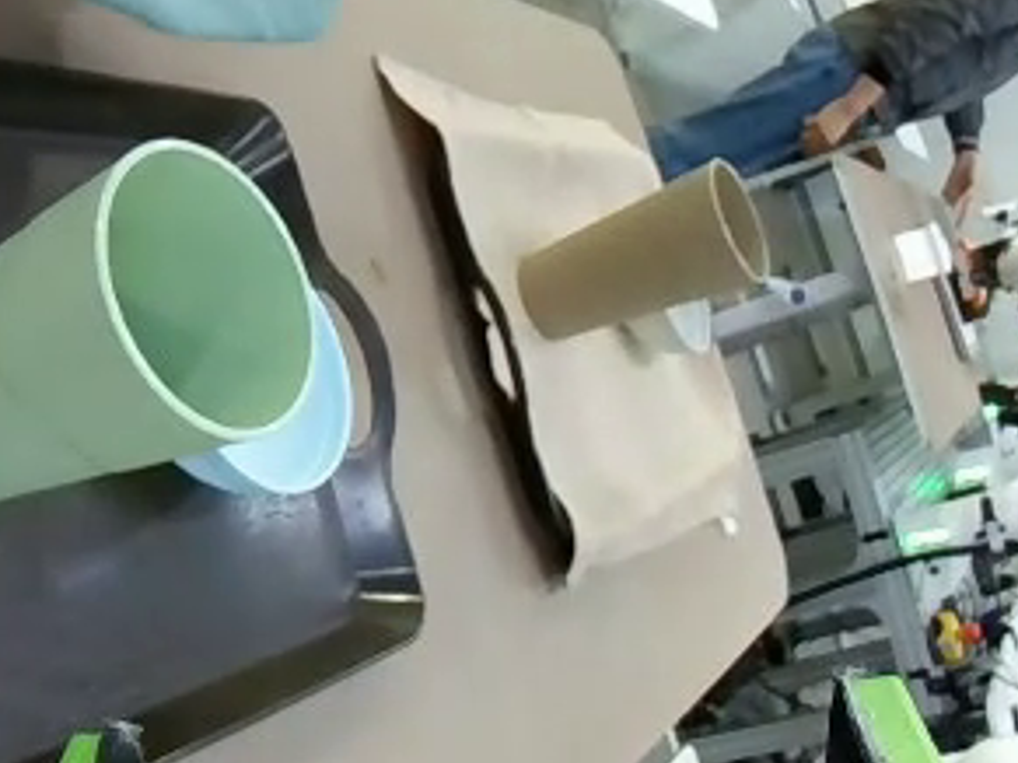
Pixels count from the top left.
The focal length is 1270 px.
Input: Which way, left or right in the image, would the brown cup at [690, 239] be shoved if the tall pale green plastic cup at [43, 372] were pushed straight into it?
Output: right
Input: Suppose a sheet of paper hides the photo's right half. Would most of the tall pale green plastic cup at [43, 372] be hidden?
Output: no
